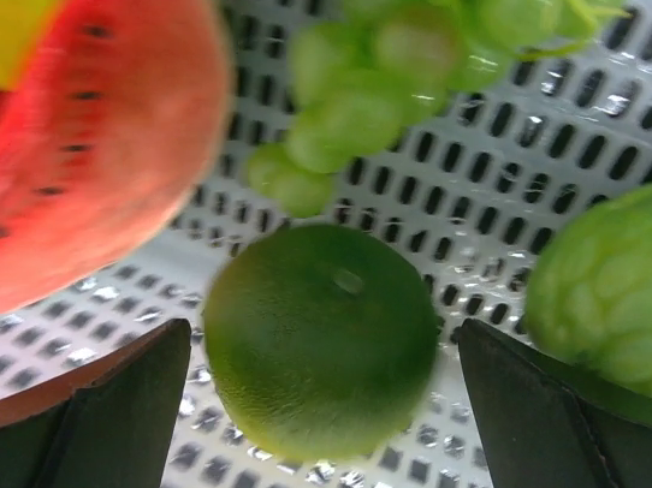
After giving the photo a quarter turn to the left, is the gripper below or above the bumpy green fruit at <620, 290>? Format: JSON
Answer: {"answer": "below"}
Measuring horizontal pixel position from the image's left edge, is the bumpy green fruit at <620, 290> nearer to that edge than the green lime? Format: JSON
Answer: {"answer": "no"}
